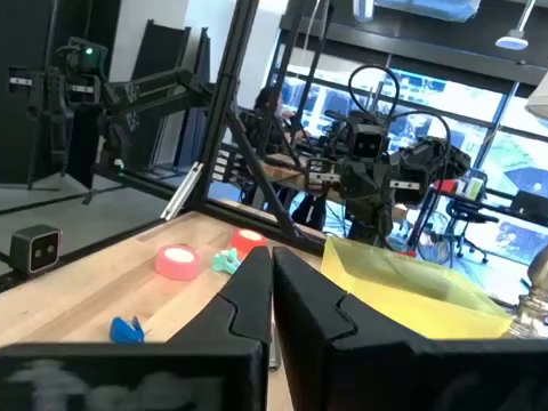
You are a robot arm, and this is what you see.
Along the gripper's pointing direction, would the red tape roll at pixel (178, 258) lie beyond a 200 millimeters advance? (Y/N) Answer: Y
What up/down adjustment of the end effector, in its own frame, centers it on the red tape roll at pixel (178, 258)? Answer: Down by 203 millimeters
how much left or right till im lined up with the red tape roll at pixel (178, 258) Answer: Left by 103 millimeters
